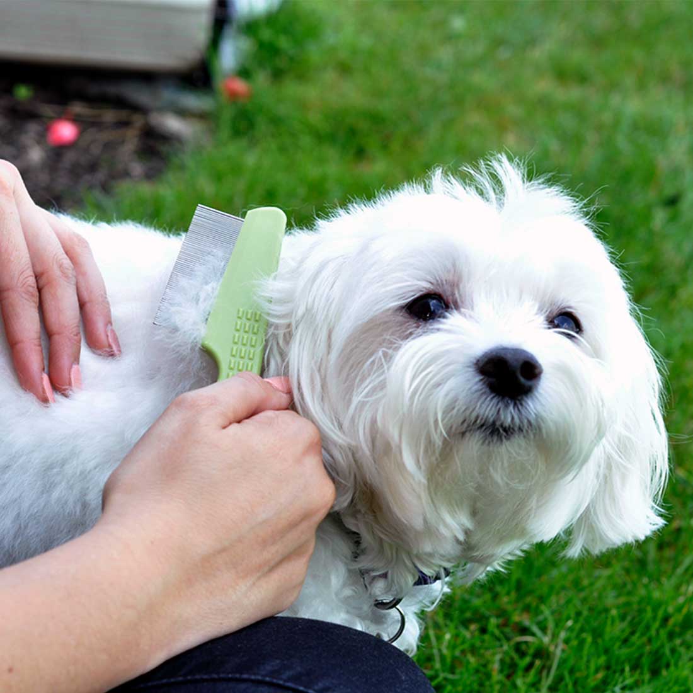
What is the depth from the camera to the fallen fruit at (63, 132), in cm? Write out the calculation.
Edge pixels: (46, 132), (79, 132)
Actual size across the line of sight ≈ 12.4 cm
Size in the image = 79 − 46 = 33 px
Focal length ≈ 900 px
Depth = focal length × actual size / size in the image = 900 × 12.4 / 33 = 338.2 cm
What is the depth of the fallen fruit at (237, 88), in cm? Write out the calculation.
Edge pixels: (220, 88), (250, 88)
Actual size across the line of sight ≈ 12.0 cm
Size in the image = 250 − 220 = 30 px
Depth = focal length × actual size / size in the image = 900 × 12.0 / 30 = 360.0 cm
